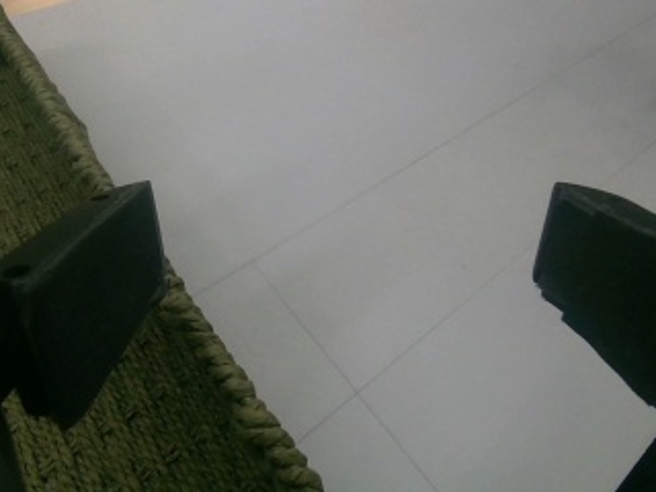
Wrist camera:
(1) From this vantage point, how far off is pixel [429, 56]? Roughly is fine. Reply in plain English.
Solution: 15 in or so.
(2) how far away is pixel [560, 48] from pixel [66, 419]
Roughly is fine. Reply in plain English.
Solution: Just about 18 in.
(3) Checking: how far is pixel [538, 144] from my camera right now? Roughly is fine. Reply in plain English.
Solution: 13 in.
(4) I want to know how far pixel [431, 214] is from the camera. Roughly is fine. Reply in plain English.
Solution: Roughly 11 in.
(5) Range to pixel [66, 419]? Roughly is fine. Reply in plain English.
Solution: Pixel [66, 419] sits about 3 in away.
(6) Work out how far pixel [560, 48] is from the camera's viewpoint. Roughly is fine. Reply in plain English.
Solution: I'd estimate 16 in.
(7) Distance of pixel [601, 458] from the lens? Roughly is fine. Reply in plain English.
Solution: That's 8 in.
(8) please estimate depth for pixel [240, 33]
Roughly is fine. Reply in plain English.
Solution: 14 in.
